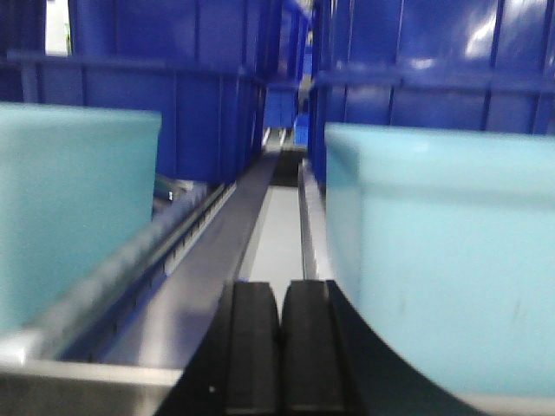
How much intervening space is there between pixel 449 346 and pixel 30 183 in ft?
0.78

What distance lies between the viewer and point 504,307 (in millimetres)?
209

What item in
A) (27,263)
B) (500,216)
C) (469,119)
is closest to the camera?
(500,216)

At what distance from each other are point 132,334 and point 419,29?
1.765ft

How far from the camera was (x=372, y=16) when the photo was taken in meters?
0.59

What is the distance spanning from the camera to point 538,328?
0.21 metres

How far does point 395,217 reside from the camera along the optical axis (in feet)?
0.65

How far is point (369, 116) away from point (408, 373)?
0.54m

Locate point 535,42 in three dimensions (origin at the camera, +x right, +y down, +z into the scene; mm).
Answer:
(340, -200, 569)

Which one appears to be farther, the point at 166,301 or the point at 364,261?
the point at 166,301

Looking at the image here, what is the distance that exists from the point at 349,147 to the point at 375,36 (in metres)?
0.43

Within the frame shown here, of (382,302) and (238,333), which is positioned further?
(382,302)

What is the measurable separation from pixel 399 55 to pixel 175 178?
35.7 cm

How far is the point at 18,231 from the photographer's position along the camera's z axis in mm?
235

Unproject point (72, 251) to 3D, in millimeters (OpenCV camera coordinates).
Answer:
(-139, 39, 293)

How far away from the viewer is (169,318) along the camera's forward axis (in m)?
0.26

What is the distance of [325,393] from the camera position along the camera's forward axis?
0.07 m

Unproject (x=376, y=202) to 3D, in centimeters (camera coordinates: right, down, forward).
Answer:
(4.6, 0.4, 19.7)

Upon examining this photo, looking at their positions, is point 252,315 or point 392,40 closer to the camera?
point 252,315

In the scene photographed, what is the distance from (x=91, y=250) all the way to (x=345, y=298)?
268 millimetres

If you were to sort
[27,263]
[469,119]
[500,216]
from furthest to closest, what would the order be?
1. [469,119]
2. [27,263]
3. [500,216]

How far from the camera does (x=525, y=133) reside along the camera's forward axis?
1.885ft

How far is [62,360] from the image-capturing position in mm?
232
